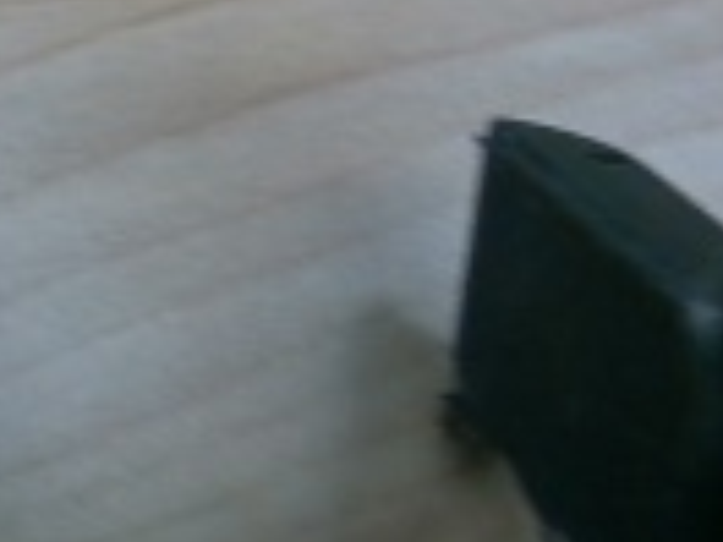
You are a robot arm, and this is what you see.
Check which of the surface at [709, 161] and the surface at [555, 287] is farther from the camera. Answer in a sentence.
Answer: Comparing the surface at [709, 161] with the surface at [555, 287], the object at greater depth is the surface at [709, 161].
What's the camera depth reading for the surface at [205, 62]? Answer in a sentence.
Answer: Looking through the camera, the surface at [205, 62] is about 12.1 cm away.
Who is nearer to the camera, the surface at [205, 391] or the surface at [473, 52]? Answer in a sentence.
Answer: In this photo, of the surface at [205, 391] and the surface at [473, 52], the one closer to the camera is the surface at [205, 391].
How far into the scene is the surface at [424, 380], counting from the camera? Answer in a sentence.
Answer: The picture puts the surface at [424, 380] at a depth of 11.3 cm.
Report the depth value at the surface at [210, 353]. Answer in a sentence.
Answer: The z-distance from the camera to the surface at [210, 353] is 10.9 cm.
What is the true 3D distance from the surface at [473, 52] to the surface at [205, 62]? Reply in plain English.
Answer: Straight-line distance, the surface at [473, 52] to the surface at [205, 62]: 2.8 cm.
